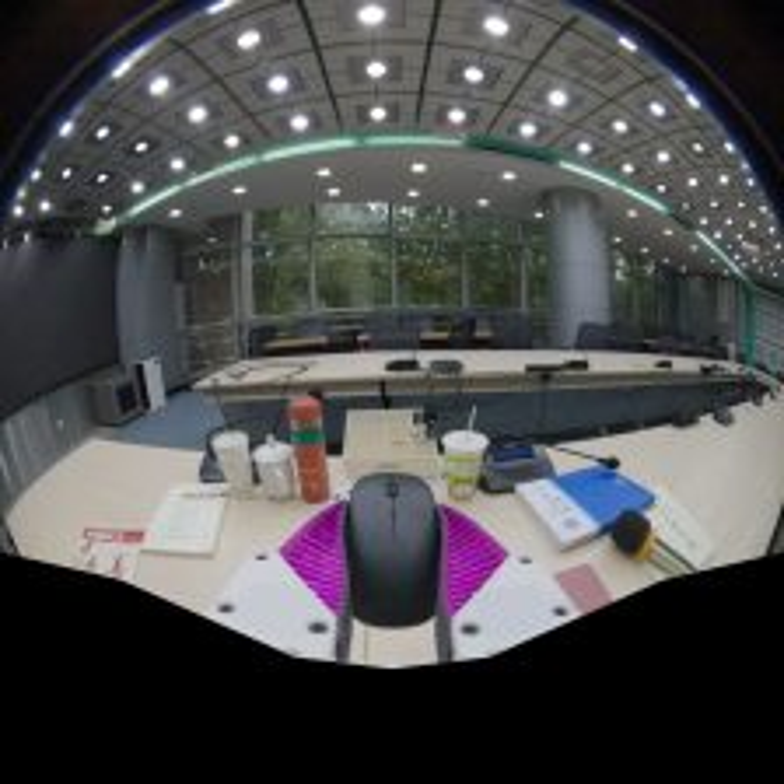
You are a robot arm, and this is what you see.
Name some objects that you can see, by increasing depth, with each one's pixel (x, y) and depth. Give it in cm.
- blue white book: [572, 509]; 49.3 cm
- white paper booklet: [190, 519]; 49.5 cm
- white paper cup: [463, 449]; 56.6 cm
- red thermos bottle: [306, 414]; 57.2 cm
- white paper cup: [232, 449]; 57.4 cm
- white ceramic mug: [274, 460]; 58.2 cm
- beige box: [376, 439]; 75.2 cm

